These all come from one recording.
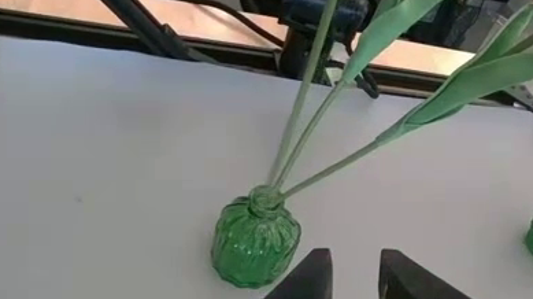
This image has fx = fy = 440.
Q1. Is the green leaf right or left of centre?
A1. Right

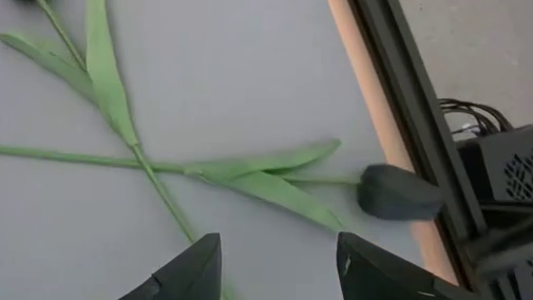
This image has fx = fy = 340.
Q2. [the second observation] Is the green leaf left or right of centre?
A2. Left

